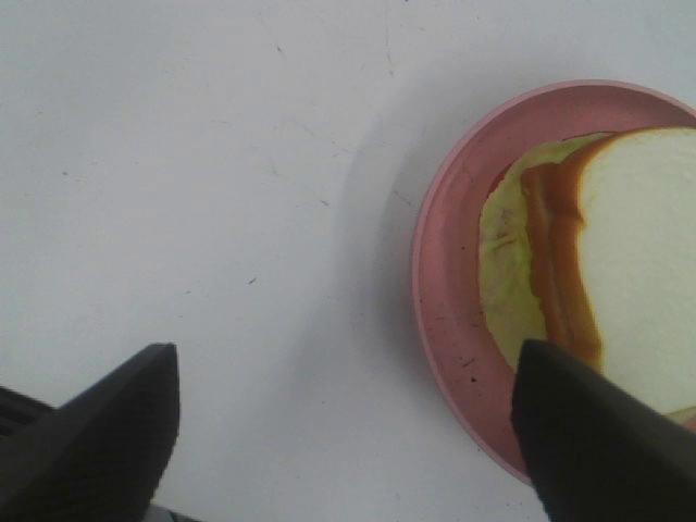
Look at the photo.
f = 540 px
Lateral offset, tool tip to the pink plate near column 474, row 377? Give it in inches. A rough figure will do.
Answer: 3 in to the right
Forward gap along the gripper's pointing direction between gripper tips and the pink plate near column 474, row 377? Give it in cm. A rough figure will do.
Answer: About 13 cm
